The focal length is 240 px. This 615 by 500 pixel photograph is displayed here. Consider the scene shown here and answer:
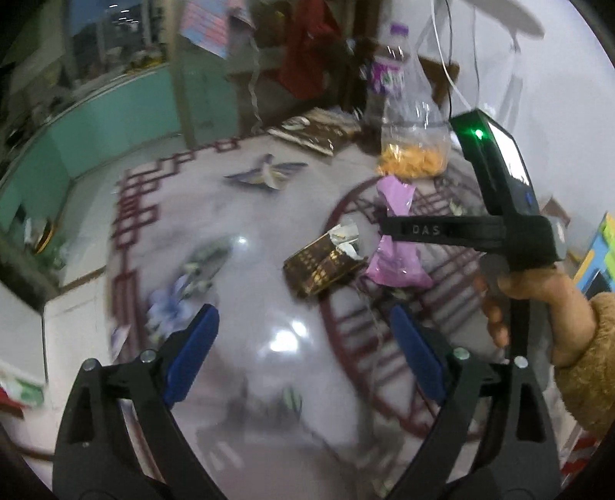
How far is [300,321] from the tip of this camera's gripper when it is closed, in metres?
0.10

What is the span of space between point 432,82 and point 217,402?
88.9 cm

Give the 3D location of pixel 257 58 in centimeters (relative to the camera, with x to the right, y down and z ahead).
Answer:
(-17.7, -65.9, 65.4)

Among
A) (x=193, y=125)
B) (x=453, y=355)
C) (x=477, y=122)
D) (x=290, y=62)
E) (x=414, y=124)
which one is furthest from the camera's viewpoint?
(x=193, y=125)

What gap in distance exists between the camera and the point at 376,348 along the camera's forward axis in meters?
0.20

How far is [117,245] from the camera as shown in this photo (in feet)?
0.83

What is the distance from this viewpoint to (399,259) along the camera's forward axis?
0.23m

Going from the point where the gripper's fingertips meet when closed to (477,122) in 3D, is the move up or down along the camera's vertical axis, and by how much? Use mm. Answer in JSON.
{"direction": "up", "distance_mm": 117}

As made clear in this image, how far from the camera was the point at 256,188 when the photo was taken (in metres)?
0.33

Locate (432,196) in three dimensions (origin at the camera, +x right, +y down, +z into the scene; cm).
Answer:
(21.2, -7.5, 35.1)

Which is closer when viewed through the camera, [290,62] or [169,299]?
[169,299]

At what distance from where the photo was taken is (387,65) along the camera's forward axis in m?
0.27

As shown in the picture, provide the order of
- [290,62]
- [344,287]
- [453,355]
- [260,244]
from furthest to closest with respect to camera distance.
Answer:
[290,62] → [260,244] → [344,287] → [453,355]

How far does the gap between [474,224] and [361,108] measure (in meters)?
0.91

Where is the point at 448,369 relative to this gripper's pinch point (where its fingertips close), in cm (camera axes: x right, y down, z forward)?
(5.2, 1.2, -6.6)

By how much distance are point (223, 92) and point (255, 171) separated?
26.42 inches

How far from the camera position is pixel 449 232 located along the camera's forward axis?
0.14 metres

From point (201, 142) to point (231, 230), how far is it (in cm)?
78.6

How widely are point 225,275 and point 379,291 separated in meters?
0.17

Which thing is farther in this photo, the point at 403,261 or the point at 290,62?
the point at 290,62

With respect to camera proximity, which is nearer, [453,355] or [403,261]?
[453,355]

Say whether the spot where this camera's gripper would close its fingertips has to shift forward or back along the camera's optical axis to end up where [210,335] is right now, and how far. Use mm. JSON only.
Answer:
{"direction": "back", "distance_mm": 30}

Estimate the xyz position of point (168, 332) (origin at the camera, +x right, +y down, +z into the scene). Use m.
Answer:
(-0.140, 0.093, 0.198)

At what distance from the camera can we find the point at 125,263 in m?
0.24

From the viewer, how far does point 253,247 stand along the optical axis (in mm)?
268

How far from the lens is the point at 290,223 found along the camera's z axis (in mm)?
294

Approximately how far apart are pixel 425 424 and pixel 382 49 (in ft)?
1.61
